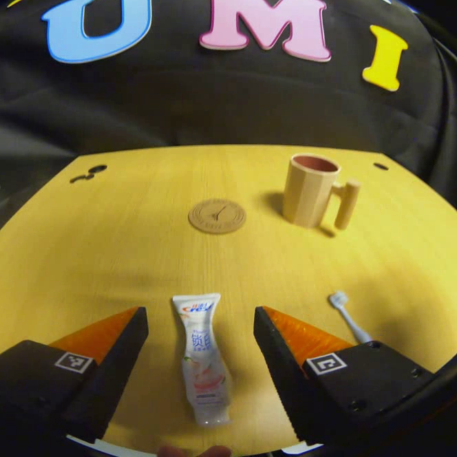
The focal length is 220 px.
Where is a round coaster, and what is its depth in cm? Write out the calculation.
Location: (217, 215)
Edges: (188, 216), (246, 216)
Span in pixels = 246 - 188 = 58 px
Real span ≈ 9.4 cm
Depth = focal length * real span / span in pixels = 220 * 9.4 / 58 = 35.7 cm
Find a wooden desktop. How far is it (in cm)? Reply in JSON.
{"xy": [73, 258], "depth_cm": 28.4}
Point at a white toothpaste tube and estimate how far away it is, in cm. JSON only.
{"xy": [202, 360], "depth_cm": 15.6}
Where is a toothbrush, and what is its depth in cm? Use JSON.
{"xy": [348, 315], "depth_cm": 18.4}
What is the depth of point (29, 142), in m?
0.499
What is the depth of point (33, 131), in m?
0.484
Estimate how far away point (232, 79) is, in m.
0.463
